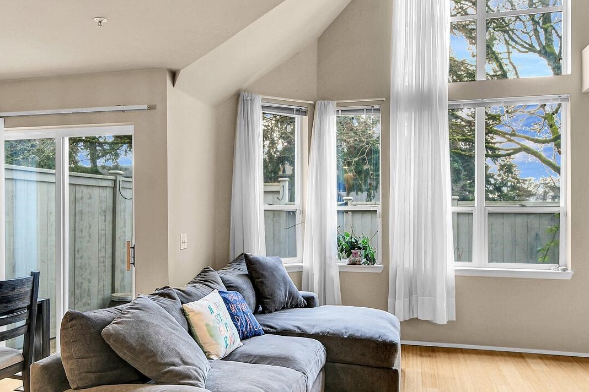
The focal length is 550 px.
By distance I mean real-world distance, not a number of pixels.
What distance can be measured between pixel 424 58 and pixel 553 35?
1.17 meters

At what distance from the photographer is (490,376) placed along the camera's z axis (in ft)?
14.4

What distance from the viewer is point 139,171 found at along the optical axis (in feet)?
13.0

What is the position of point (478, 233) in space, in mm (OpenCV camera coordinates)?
(1707, 351, 5277)

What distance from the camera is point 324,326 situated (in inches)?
152

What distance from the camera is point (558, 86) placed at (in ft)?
16.6

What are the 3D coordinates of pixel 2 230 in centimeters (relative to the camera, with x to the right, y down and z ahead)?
(-233, 28, 422)

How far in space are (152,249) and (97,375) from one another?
1.64m

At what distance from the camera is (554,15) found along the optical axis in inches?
206

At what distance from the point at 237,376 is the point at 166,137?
1909 millimetres

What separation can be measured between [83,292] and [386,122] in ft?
10.4

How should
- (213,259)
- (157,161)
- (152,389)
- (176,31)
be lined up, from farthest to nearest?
(213,259) → (157,161) → (176,31) → (152,389)

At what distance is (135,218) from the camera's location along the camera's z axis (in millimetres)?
3959

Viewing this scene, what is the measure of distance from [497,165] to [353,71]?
163 cm

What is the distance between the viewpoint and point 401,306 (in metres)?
5.18

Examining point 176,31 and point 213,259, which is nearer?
point 176,31

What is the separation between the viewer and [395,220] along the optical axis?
518cm

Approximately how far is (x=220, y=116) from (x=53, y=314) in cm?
222

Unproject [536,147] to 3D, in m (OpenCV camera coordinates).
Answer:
(2.19, -0.44, 5.21)

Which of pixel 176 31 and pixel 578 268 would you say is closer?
pixel 176 31

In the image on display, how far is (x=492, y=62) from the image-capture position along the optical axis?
5346mm

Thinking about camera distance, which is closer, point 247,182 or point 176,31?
point 176,31

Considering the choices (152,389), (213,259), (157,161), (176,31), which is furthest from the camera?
(213,259)
